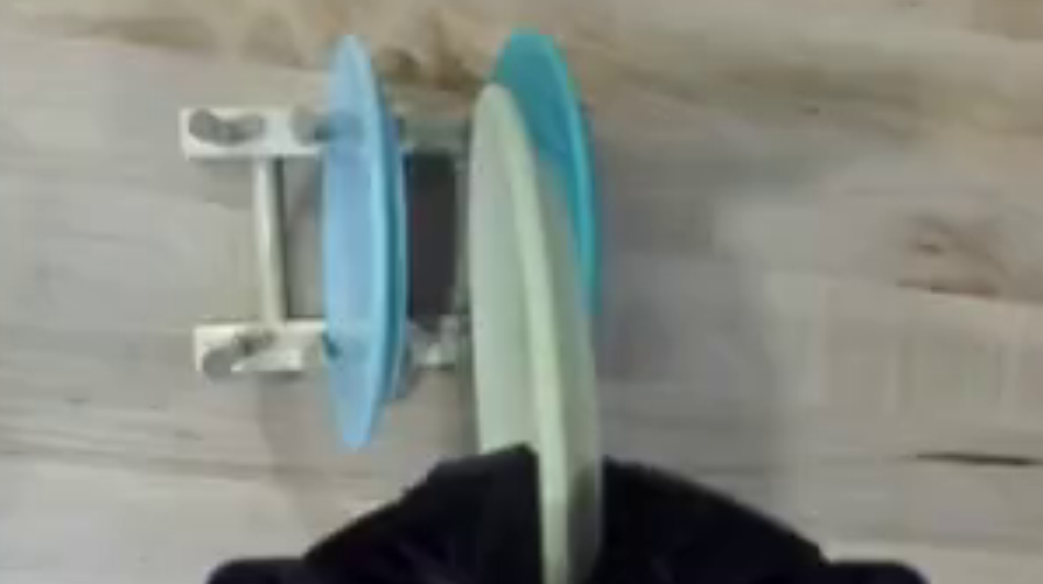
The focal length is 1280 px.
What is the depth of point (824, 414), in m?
0.456
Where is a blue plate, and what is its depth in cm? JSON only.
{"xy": [365, 173], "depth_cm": 33.6}
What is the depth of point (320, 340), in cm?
41.3
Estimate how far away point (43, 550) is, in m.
0.424
